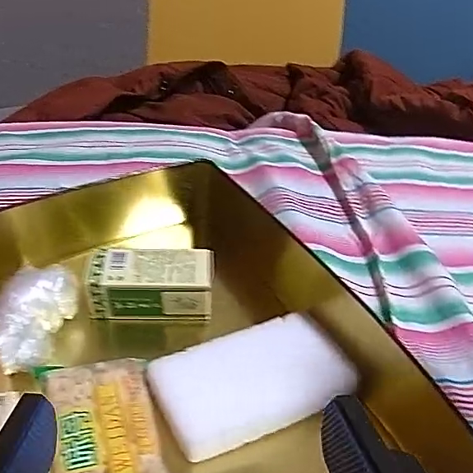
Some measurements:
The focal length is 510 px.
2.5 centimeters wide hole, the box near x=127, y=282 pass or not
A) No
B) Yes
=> A)
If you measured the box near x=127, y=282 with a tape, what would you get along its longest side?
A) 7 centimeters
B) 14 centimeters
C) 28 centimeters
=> A)
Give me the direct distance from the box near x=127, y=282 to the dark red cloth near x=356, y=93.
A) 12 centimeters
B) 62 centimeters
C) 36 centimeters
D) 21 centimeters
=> B)
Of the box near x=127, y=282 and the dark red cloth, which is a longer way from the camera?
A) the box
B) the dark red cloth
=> B)
